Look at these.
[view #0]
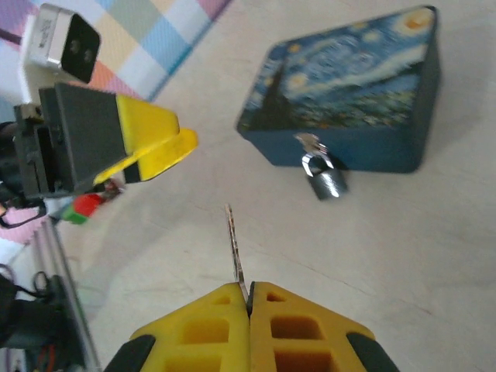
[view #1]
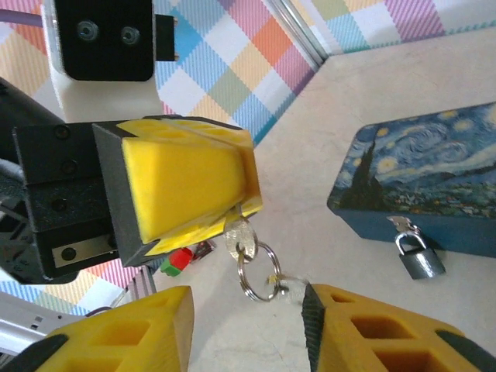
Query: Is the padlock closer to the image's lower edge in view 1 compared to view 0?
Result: yes
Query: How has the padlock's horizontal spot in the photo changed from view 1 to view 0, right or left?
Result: left
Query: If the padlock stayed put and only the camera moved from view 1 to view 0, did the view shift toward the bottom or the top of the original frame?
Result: the bottom
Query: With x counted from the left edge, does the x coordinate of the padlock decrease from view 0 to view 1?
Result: no
